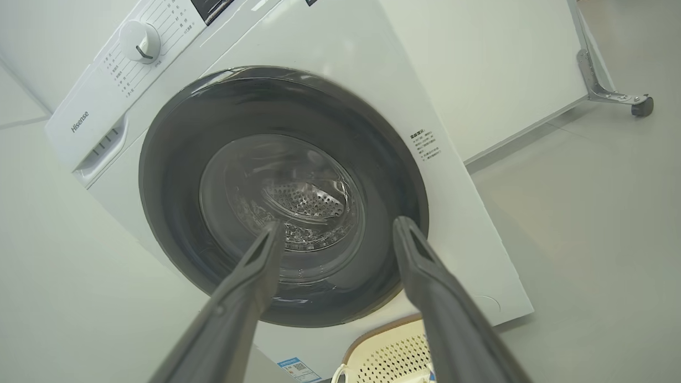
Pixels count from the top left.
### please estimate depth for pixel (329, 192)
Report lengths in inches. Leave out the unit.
19

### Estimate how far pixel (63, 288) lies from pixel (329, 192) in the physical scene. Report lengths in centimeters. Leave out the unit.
108

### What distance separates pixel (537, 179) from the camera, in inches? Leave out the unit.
34

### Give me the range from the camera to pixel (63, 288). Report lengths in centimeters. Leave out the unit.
91

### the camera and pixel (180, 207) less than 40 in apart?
yes

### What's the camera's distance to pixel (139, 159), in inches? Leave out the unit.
17

